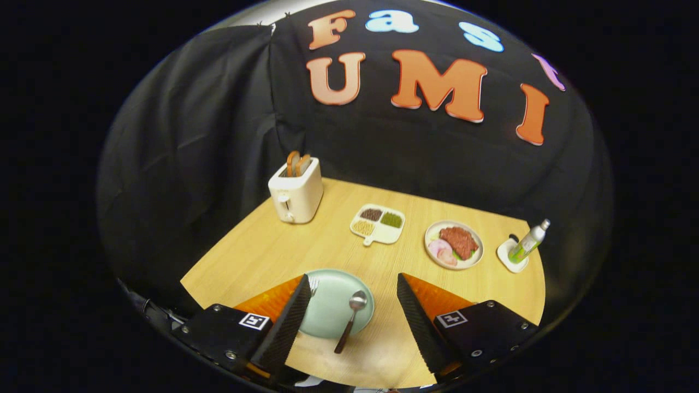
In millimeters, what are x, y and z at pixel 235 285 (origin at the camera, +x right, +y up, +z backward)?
(-329, -260, -360)

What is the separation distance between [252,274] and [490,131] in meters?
0.98

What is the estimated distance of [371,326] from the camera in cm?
30.0

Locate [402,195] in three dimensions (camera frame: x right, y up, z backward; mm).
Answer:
(212, 42, -764)

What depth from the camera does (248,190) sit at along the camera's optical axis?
37.41 inches

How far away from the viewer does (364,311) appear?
31.9cm

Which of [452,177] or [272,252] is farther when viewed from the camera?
[452,177]

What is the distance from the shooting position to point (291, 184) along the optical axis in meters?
0.51

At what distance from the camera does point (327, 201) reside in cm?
73.2

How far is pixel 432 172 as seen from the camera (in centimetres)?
70.9

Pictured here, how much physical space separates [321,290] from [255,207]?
87.6cm

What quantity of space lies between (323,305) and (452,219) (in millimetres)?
552

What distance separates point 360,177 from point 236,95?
88.4 cm

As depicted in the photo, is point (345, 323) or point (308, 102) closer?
point (345, 323)

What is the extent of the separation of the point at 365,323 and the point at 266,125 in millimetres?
1109

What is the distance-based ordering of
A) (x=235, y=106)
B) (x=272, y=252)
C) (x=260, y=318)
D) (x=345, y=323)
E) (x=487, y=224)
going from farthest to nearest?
(x=235, y=106), (x=487, y=224), (x=272, y=252), (x=345, y=323), (x=260, y=318)

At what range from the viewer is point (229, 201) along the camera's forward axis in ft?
2.88

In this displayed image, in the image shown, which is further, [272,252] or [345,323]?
[272,252]

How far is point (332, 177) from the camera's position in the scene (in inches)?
39.15

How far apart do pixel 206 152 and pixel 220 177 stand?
19.0 cm

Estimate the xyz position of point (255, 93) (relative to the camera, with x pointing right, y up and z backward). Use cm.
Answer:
(-55.1, 70.6, -69.1)

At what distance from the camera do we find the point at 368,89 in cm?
60.3

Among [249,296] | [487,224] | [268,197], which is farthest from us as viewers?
[268,197]
